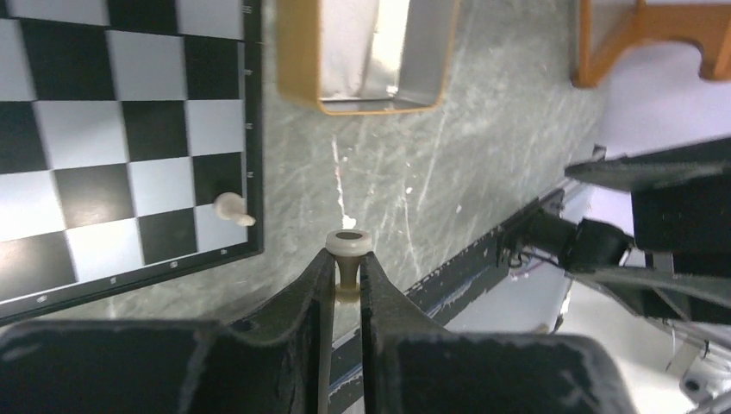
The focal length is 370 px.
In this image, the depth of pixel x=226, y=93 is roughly 21.3 cm.
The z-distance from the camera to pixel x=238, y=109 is 22.1 cm.
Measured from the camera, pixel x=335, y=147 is 30.1 cm away.
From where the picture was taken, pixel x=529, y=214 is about 59.6 cm away.
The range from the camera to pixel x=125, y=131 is 18.7 cm.
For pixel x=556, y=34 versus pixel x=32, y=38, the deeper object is pixel x=556, y=34.
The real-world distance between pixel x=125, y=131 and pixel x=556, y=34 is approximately 49.1 cm.
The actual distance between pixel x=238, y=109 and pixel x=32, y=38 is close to 9.3 cm.
